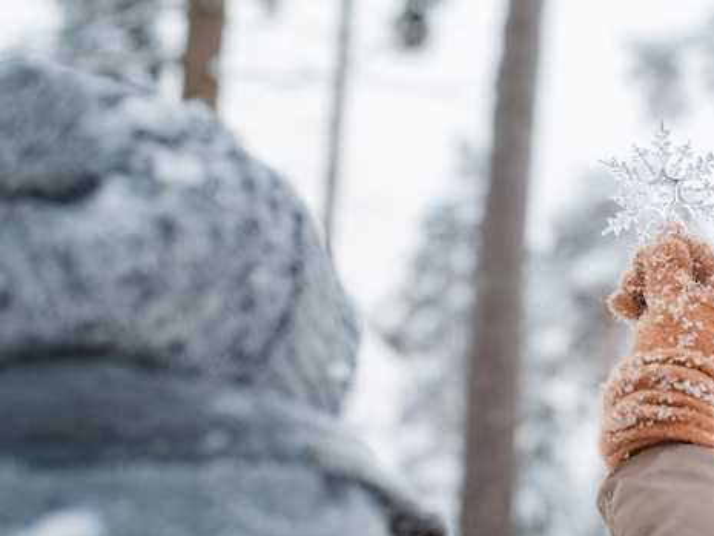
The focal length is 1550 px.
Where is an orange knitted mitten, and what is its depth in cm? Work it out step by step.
Pixel: (674, 347)
Edges: (613, 467), (696, 240)
Size in the image = √((696 − 613)² + (467 − 240)²) = 242 px
Physical size ≈ 17.6 cm
Distance = focal length × physical size / size in the image = 1550 × 17.6 / 242 = 112.7 cm
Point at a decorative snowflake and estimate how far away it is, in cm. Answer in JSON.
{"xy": [664, 188], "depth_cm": 119.2}
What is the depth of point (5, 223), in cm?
80.1
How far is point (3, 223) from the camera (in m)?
0.802
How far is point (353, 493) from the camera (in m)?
0.842
